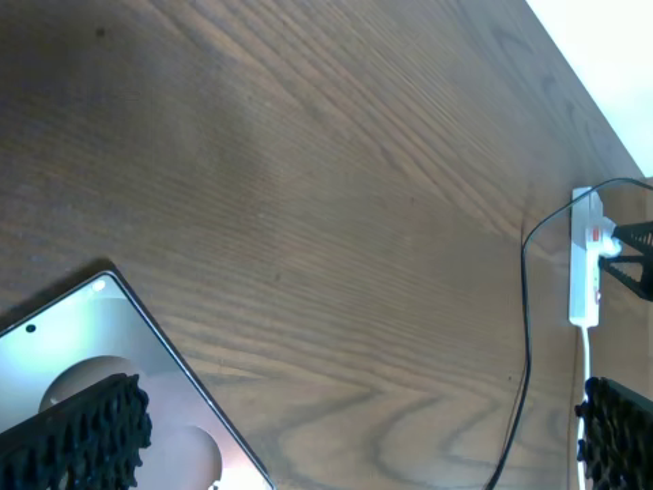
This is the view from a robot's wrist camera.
how much further forward from the jaw tips to the phone at (x=93, y=338)

0.090 meters.

Please say if the phone at (x=93, y=338) is on the left or right of the tool.

Left.

